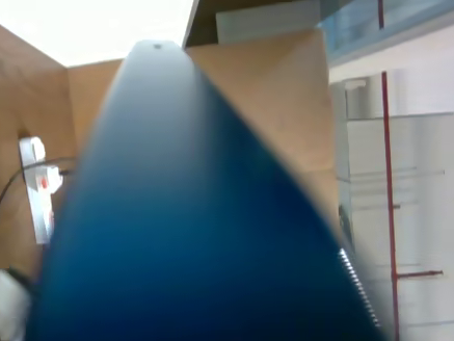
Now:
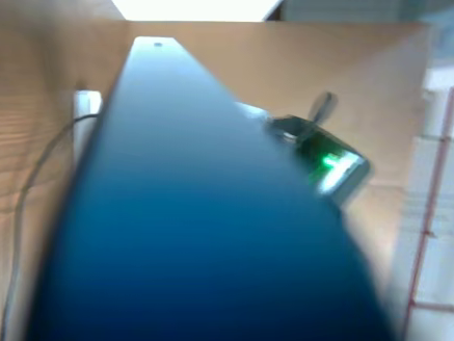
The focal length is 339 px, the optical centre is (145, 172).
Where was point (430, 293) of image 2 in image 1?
[411, 263]
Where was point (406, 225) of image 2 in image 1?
[373, 203]
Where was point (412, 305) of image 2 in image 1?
[397, 276]
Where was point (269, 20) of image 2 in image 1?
[188, 46]
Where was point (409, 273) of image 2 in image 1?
[387, 248]
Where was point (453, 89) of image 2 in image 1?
[384, 73]
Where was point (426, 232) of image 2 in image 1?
[392, 206]
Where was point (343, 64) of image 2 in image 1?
[258, 73]
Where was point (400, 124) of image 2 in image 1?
[318, 115]
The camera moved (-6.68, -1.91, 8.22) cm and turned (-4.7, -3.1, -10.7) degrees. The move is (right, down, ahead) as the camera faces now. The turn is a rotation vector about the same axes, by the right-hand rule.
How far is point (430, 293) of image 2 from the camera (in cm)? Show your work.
Same point in image 1: (411, 263)
Lens distortion: too large to triangulate
Depth ~ 280.0 cm
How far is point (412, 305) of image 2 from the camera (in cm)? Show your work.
Same point in image 1: (397, 276)
Lens distortion: too large to triangulate
Depth ~ 283.7 cm
